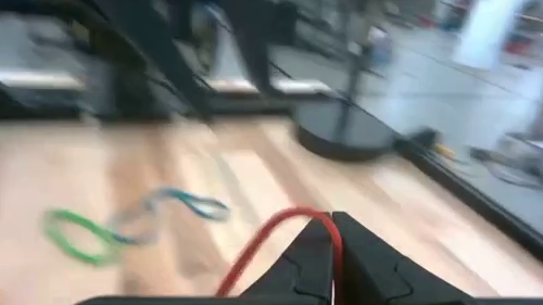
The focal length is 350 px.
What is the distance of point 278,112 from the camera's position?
59.3 cm

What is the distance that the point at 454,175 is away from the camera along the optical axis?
469 millimetres

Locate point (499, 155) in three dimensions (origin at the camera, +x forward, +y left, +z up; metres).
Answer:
(2.814, -1.896, -0.026)

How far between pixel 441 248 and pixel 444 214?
70 mm

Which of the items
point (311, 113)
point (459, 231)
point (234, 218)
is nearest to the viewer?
point (234, 218)

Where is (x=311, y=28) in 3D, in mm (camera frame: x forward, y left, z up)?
(4315, -486, 1494)

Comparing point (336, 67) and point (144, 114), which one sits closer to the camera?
point (144, 114)

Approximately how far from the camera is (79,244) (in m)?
0.29

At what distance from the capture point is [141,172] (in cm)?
39.4

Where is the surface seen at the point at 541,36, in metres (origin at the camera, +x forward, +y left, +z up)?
(3.191, -2.556, 1.104)

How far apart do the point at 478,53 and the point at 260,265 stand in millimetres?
4510

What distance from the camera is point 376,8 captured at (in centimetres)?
44.5

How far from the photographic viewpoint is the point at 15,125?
1.440ft

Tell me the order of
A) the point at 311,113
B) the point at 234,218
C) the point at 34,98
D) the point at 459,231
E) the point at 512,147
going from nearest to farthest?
1. the point at 234,218
2. the point at 459,231
3. the point at 34,98
4. the point at 311,113
5. the point at 512,147

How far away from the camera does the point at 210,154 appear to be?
450 mm

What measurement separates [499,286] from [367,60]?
1.041 feet

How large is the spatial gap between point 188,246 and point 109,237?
0.215 ft

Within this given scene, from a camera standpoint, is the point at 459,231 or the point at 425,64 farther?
the point at 425,64

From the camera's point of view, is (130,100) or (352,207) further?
(130,100)

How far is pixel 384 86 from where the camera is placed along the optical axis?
3.96 metres

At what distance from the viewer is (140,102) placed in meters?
0.49

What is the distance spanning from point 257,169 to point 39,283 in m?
0.24

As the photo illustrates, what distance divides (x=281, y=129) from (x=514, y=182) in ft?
8.70
